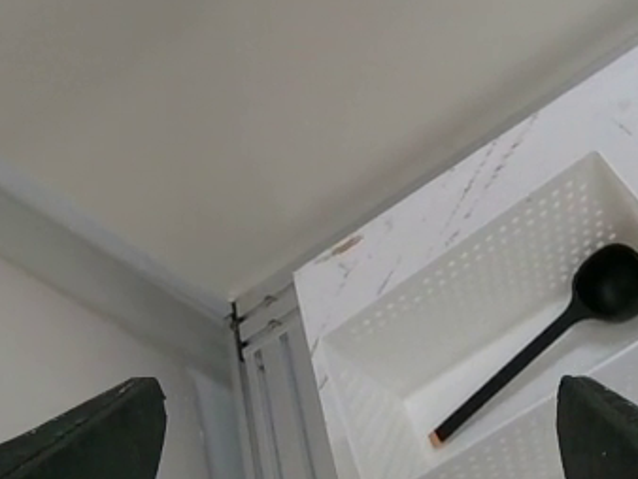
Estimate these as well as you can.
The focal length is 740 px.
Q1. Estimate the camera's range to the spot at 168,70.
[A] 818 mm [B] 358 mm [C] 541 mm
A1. [C]

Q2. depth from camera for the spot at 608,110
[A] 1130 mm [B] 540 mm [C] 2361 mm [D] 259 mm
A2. [B]

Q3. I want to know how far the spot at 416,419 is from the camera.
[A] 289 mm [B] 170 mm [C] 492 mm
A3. [C]

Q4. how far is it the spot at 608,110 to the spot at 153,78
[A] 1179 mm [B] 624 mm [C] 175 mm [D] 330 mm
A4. [D]

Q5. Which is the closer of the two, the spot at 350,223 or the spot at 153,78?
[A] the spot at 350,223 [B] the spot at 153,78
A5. [B]

